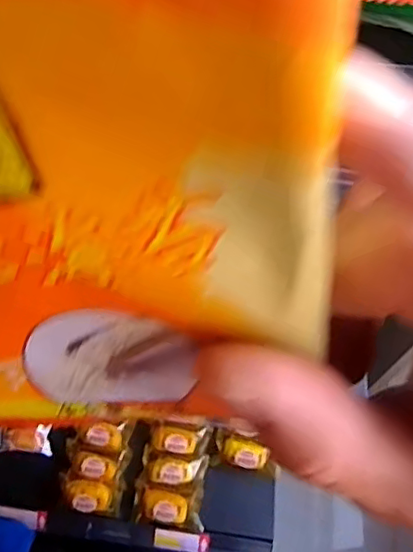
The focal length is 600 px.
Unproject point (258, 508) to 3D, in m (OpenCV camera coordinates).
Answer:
(0.086, 0.397, 1.062)

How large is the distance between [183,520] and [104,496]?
140mm

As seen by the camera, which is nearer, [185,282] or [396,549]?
[185,282]

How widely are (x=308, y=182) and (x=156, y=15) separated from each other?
3.1 cm

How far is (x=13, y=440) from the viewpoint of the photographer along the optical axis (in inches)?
42.52

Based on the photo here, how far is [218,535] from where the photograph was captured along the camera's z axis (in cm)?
107.1

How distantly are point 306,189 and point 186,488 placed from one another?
105.0 centimetres

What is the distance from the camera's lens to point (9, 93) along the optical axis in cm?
7.5

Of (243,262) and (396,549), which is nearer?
(243,262)

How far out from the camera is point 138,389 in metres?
0.130

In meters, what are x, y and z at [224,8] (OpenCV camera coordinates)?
(0.002, -0.029, 0.064)

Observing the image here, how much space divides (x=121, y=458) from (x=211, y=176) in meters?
1.064

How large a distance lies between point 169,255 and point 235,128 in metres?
0.027

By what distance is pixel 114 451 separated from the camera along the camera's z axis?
3.491 ft

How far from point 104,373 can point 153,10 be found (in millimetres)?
80

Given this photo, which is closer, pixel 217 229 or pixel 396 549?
pixel 217 229

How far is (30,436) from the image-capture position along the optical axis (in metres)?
1.088

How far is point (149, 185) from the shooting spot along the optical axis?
0.282 feet

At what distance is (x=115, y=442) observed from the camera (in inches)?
42.57

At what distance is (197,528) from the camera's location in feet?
3.441

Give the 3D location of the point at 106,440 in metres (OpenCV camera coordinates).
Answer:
(-0.182, 0.294, 1.077)
